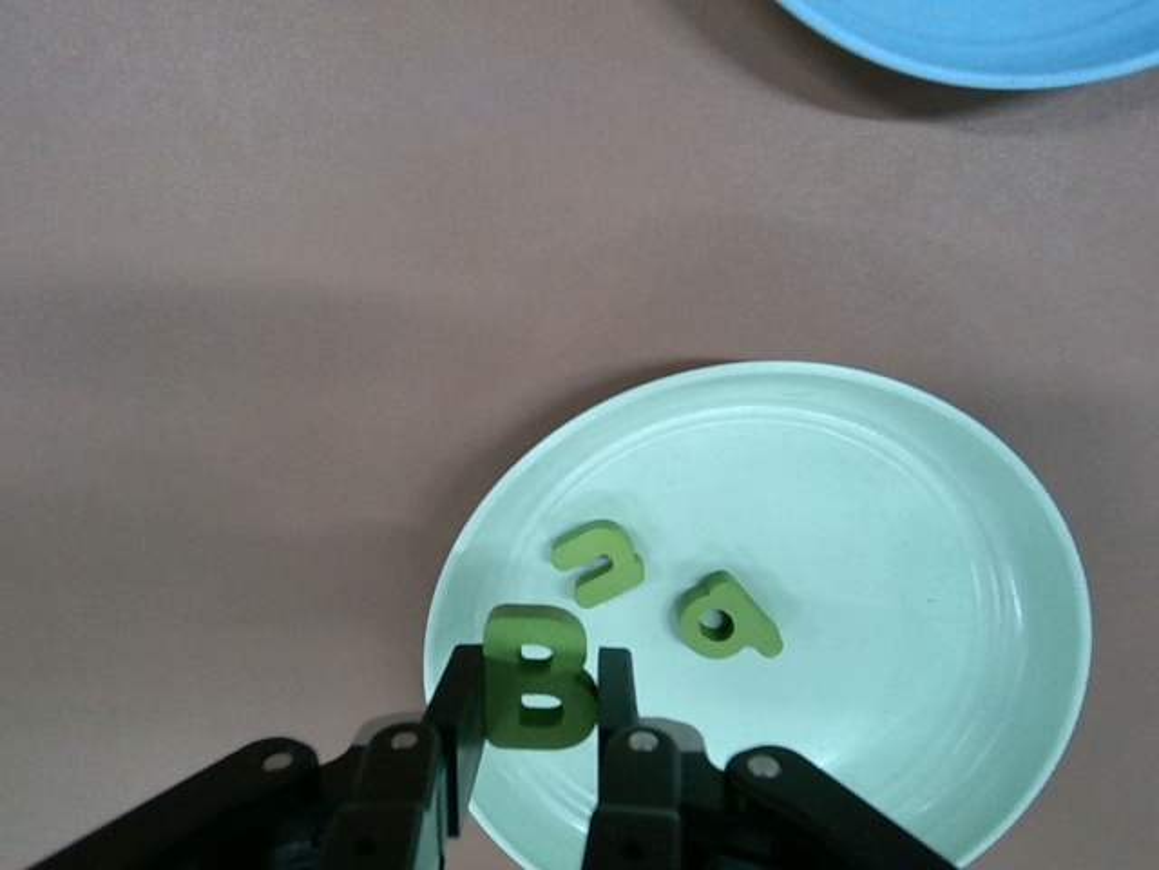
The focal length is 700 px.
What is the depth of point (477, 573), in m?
0.21
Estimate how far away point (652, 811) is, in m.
0.09
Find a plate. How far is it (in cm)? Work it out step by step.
Pixel: (908, 553)
Endpoints: (496, 484), (1086, 674)
Span in pixels = sqrt((1086 - 496)^2 + (674 - 484)^2) = 620 px
Real span: about 18.1 cm
Depth = focal length * real span / span in pixels = 700 * 18.1 / 620 = 20.4 cm
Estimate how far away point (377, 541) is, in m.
0.23
